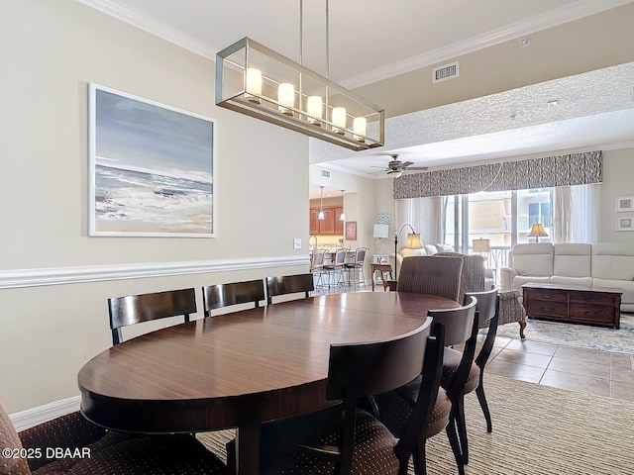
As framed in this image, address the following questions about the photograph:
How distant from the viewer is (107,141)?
8.32ft

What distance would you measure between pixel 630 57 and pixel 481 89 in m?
0.97

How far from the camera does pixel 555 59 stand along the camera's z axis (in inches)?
110

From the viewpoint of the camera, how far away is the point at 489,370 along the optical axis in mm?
3342

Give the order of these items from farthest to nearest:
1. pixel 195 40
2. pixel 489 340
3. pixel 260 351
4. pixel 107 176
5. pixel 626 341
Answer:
pixel 626 341
pixel 195 40
pixel 107 176
pixel 489 340
pixel 260 351

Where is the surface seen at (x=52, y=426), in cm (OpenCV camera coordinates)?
(-92, 66, 127)

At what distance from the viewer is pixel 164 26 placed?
2811 mm

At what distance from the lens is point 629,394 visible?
2807mm

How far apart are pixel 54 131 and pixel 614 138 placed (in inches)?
312

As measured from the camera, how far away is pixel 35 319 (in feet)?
7.29

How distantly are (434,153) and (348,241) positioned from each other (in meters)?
3.24

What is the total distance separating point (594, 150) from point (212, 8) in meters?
7.20

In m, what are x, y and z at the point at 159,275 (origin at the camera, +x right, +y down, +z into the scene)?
(-1.23, 0.30, 2.86)

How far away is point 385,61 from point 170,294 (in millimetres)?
2851

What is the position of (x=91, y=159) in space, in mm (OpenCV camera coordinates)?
(-1520, -524, 2455)

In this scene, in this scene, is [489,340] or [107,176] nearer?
[489,340]

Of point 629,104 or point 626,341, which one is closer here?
point 629,104

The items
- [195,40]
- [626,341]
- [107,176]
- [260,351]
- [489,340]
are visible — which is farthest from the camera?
[626,341]

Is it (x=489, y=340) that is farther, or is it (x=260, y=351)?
(x=489, y=340)

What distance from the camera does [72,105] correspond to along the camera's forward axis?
239cm

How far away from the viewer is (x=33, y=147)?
87.3 inches

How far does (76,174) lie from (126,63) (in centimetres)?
91

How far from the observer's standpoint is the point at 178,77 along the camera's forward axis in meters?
2.98
